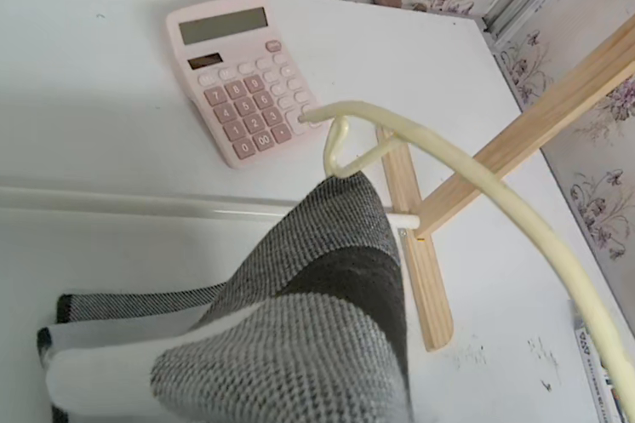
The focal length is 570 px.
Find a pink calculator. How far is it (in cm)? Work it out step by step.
Position in the image: (240, 72)
Opposite edges: (205, 2), (278, 151)
Apparent size = √((278 - 205)² + (151 - 2)²) = 166 px
Real size ≈ 14.7 cm
Depth = focal length × real size / apparent size = 570 × 14.7 / 166 = 50.5 cm
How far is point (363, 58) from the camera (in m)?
0.677
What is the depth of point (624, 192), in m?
0.781
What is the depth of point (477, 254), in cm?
61.1
